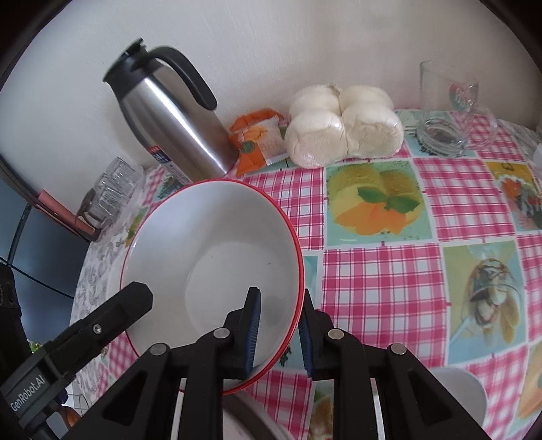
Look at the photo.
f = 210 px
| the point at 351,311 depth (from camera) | 0.166 m |
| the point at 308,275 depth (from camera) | 0.201 m |
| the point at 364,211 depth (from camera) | 0.211 m |
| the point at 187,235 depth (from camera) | 0.140 m |
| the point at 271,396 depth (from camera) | 0.146 m |
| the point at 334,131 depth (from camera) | 0.214 m |
